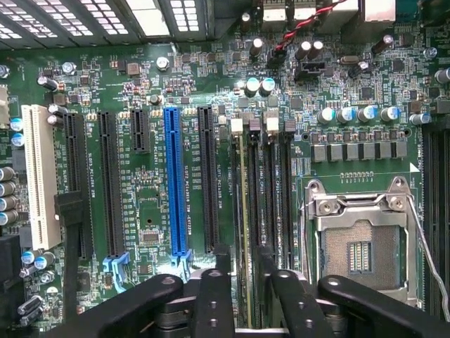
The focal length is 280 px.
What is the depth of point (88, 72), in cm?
17.3
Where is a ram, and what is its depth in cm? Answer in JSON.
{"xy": [244, 204], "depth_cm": 17.2}
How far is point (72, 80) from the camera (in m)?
0.17
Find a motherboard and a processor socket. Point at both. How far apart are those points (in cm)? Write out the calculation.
Motherboard: at (151, 204), depth ≈ 17.7 cm
Processor socket: at (358, 246), depth ≈ 17.9 cm
Difference across the image ≈ 13.7 cm
Depth difference = 17.9 - 17.7 = 0.2 cm
Distance = sqrt(difference across the image^2 + depth difference^2) = sqrt(13.7^2 + 0.2^2) = 13.7 cm
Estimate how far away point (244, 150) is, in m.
0.17
